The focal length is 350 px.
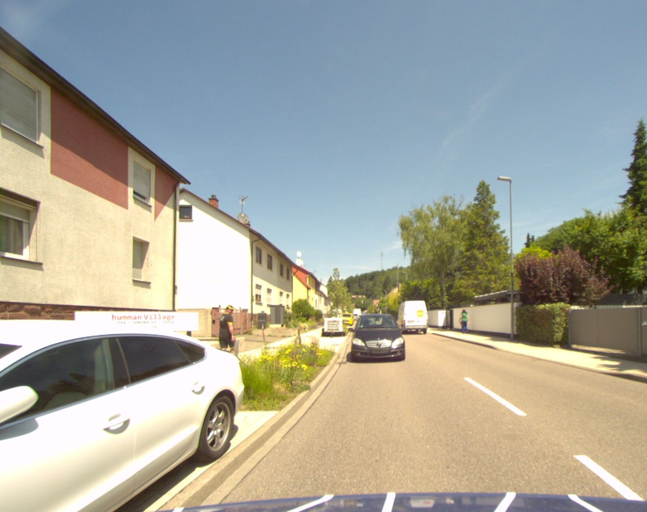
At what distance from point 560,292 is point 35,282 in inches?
690

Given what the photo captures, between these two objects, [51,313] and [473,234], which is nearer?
[51,313]

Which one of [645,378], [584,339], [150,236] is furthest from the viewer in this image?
[150,236]

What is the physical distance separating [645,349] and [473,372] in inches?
207

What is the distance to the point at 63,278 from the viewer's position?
34.6ft

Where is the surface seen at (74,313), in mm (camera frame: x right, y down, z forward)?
(-6414, 1649, 10816)

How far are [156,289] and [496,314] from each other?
16.4 meters

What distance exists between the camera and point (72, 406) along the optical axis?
7.93 ft

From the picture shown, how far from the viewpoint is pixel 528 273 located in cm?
1497

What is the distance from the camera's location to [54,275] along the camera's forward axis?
10.3m

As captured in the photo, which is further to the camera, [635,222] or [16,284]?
[635,222]

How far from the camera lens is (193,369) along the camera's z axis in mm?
3525

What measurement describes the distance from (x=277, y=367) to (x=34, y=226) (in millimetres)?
6627

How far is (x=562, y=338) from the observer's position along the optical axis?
12118 millimetres

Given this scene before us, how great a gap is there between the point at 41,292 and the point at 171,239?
630 centimetres

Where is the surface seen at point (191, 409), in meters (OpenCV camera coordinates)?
(-1.08, 1.31, 3.11)

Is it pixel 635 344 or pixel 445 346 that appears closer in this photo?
pixel 635 344

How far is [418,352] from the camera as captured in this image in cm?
1451

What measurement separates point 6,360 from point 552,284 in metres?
16.5

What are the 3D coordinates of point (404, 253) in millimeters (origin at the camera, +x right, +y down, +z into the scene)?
(9627, -244, 39972)

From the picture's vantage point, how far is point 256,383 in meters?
6.10

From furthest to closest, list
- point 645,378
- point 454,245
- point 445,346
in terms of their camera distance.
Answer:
point 454,245, point 445,346, point 645,378

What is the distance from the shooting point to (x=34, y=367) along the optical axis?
2346 mm
